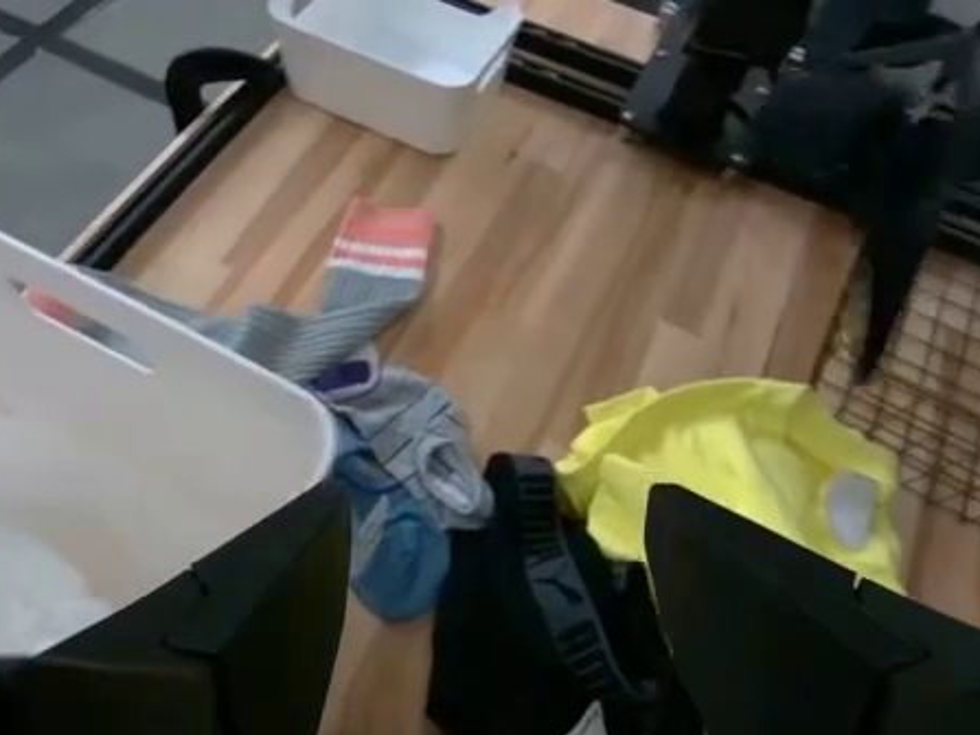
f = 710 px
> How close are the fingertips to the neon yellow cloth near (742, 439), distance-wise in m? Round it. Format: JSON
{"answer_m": 0.41}
